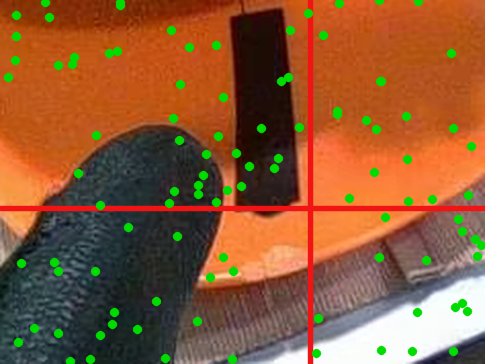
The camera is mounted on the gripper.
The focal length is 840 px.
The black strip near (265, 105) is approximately 16 mm in width.
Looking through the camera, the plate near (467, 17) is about 250 mm away.
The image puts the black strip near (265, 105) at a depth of 240 mm.
